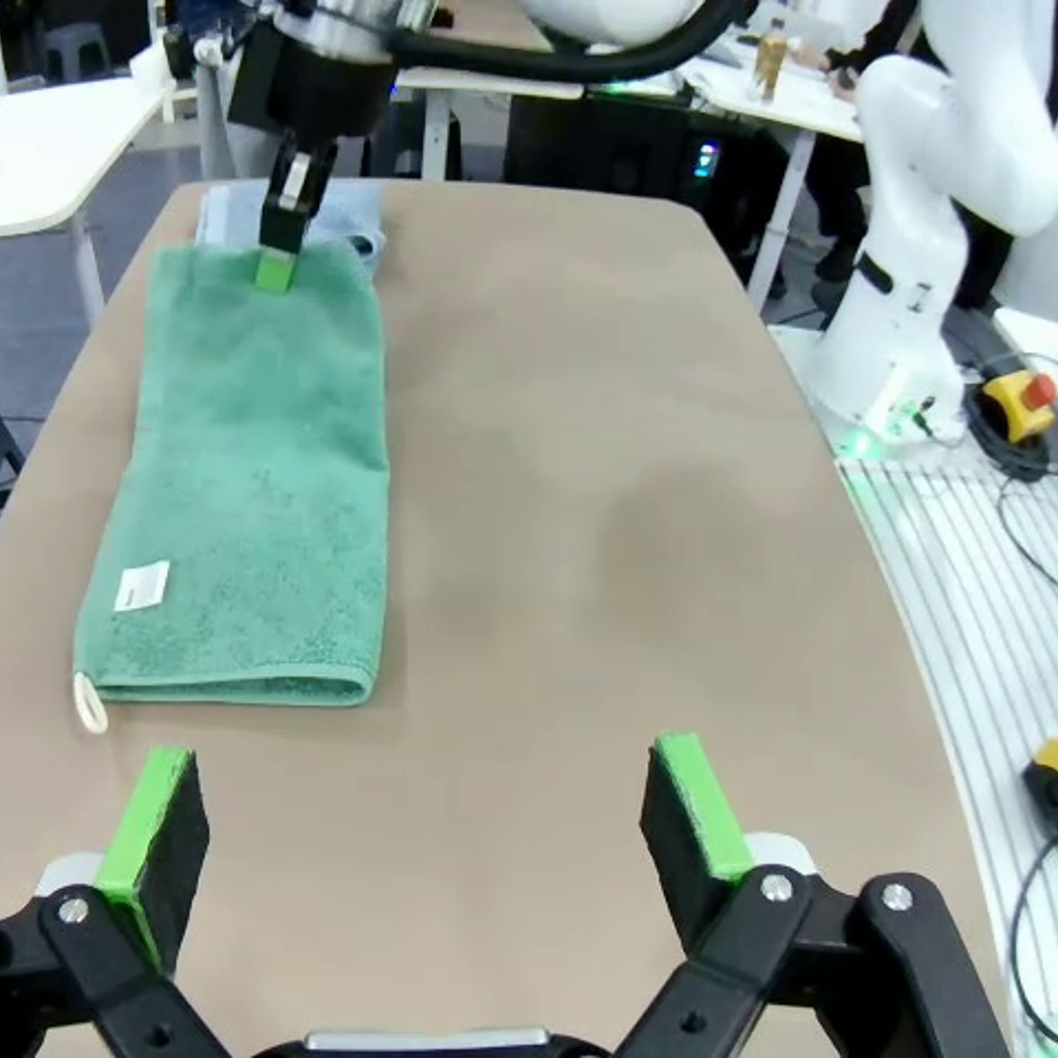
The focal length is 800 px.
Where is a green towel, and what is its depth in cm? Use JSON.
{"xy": [256, 474], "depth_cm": 49.1}
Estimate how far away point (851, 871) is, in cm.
35.3
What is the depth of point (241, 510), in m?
0.48
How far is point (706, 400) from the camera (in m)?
0.60
